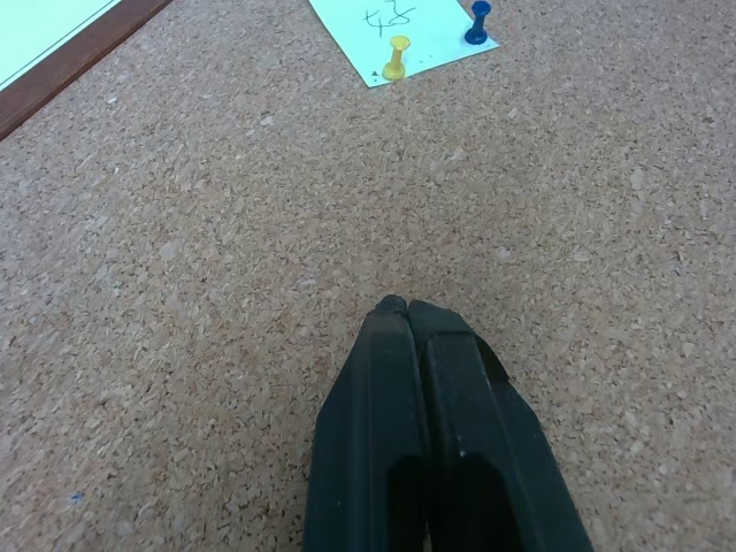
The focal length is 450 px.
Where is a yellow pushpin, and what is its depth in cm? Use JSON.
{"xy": [396, 60], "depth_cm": 14.8}
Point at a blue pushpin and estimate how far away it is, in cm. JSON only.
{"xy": [476, 23], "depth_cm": 15.5}
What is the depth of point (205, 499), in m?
0.09
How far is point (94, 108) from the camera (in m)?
0.15
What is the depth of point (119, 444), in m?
0.10
